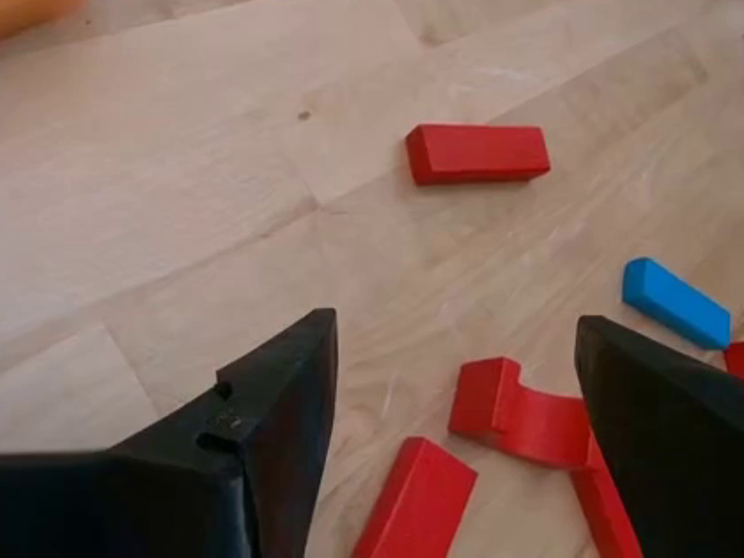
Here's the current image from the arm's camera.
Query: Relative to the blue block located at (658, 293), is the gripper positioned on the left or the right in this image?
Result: left
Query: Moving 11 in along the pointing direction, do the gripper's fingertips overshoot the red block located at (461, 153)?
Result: yes
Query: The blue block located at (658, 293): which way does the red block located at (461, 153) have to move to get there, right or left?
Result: right
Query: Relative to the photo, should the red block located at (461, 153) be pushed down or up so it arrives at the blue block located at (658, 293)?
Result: down
